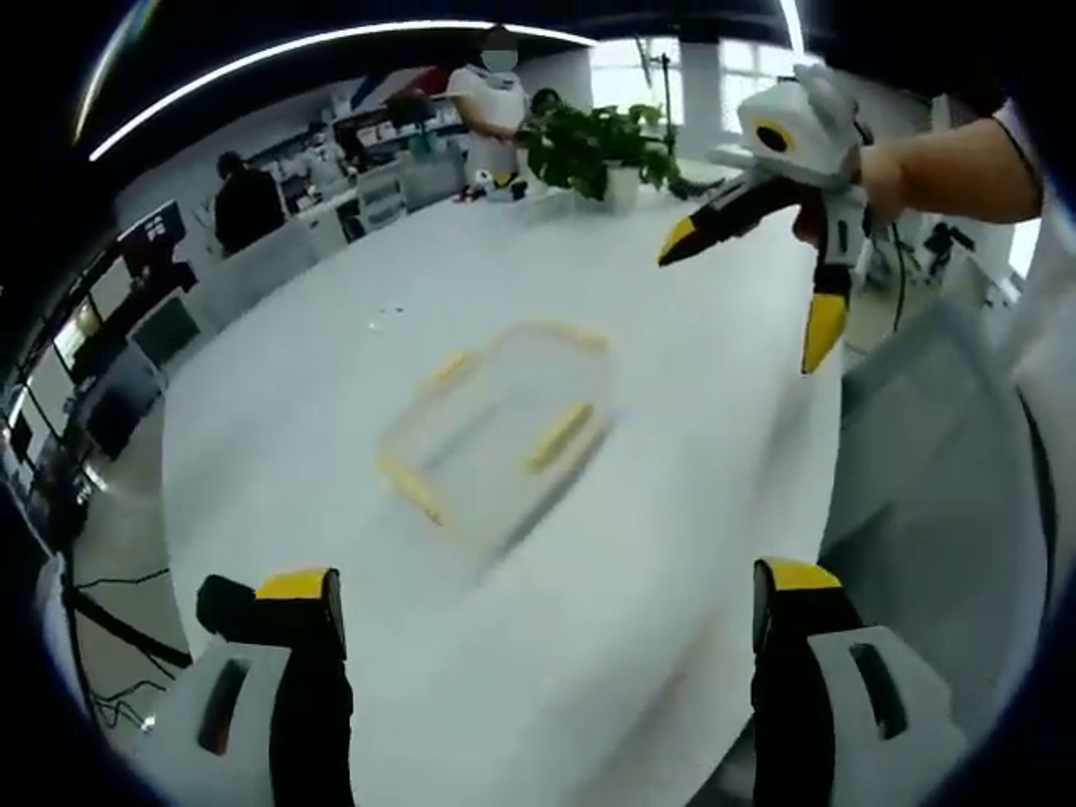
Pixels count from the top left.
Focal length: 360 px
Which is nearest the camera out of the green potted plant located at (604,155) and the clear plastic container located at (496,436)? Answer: Closer: the clear plastic container
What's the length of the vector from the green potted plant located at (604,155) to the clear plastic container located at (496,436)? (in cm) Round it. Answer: roughly 69 centimeters
